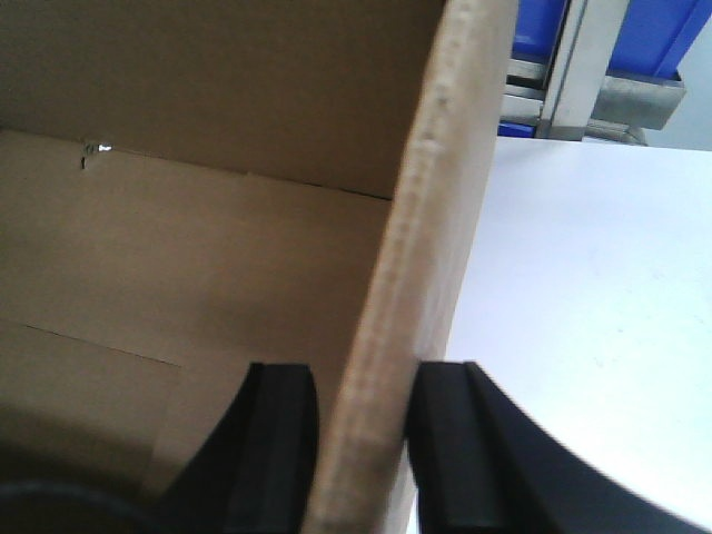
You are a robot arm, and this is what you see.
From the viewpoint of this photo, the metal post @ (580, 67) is 709 mm away.
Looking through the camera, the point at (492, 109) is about 148 mm away.
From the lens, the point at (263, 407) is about 93 mm away.
